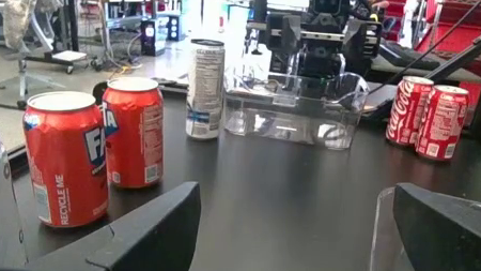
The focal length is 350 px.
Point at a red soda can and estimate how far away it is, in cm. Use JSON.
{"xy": [414, 88], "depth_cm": 62.2}
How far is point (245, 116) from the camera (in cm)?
62.5
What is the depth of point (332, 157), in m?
0.574
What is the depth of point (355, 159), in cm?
58.0
